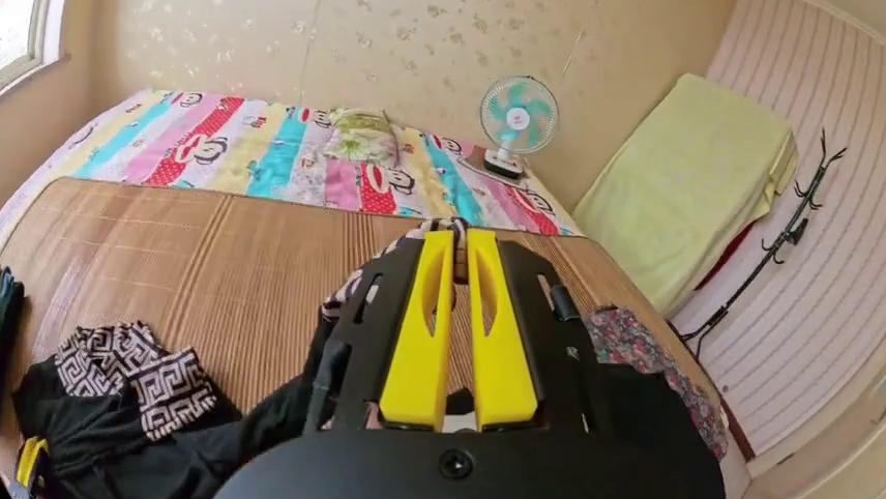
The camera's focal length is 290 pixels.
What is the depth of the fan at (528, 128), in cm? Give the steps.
True span ≈ 32.7 cm
Edges: (483, 128), (555, 128)
Span in the image = 555 − 483 = 72 px
Depth = focal length × true span ÷ span in the image = 290 × 32.7 ÷ 72 = 131.7 cm
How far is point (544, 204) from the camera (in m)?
1.241
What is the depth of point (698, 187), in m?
1.382
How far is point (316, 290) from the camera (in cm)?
51.6
